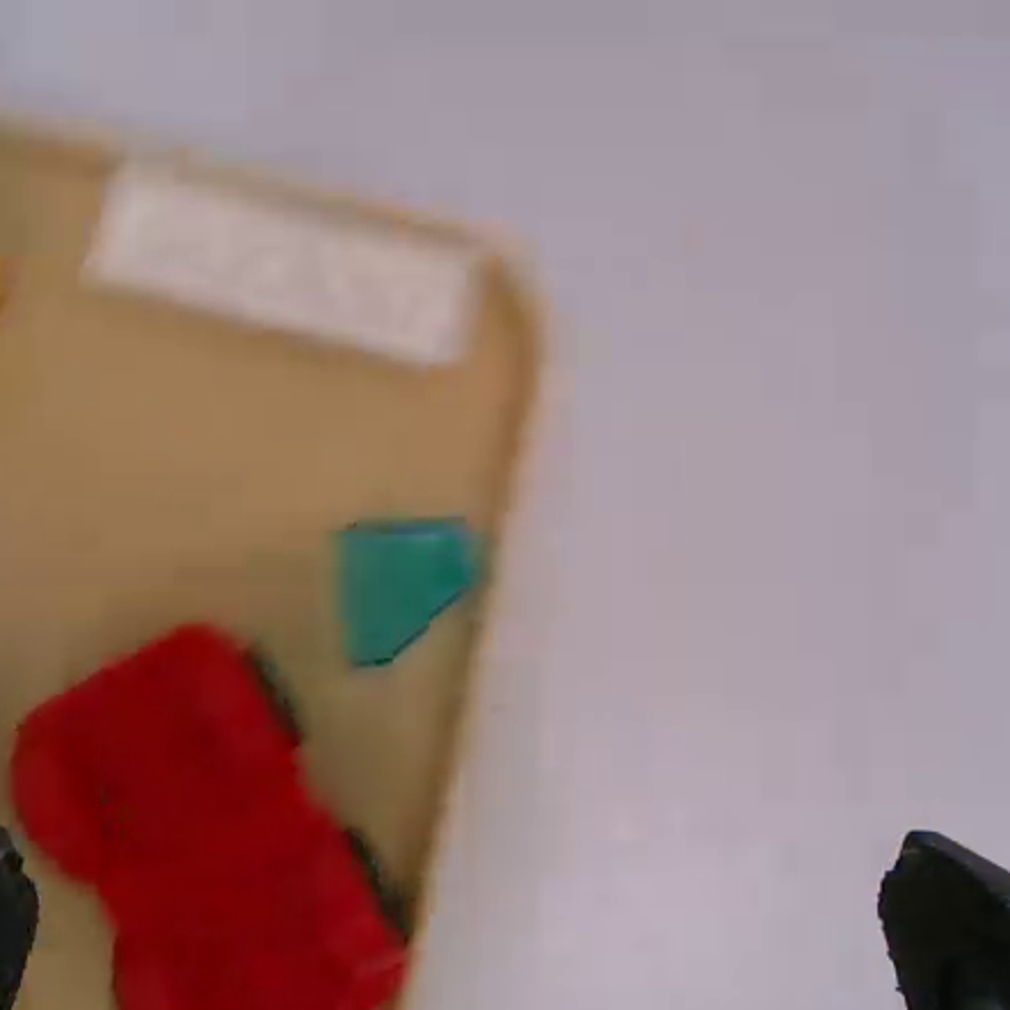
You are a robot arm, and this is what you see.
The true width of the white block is three centimetres.
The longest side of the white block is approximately ten centimetres.
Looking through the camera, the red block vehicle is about nineteen centimetres away.
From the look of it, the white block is twenty-three centimetres from the camera.
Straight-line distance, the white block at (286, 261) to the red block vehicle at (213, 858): fourteen centimetres.
